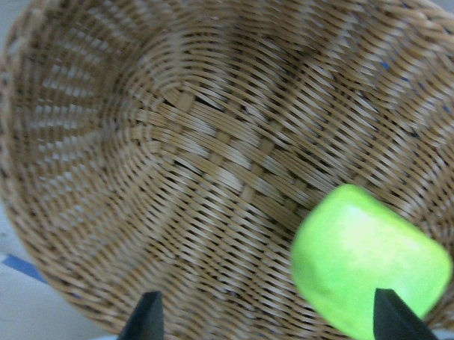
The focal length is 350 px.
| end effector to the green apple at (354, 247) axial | 2.5 centimeters |
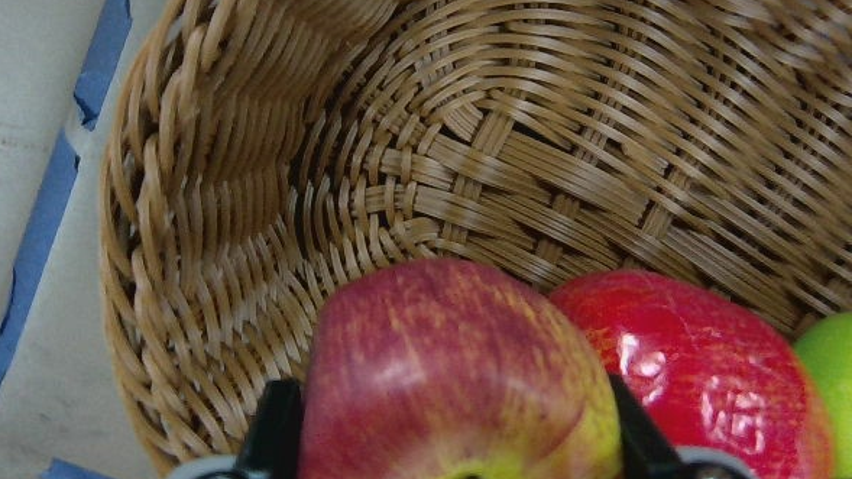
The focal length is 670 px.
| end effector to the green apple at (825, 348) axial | 3.2 centimeters |
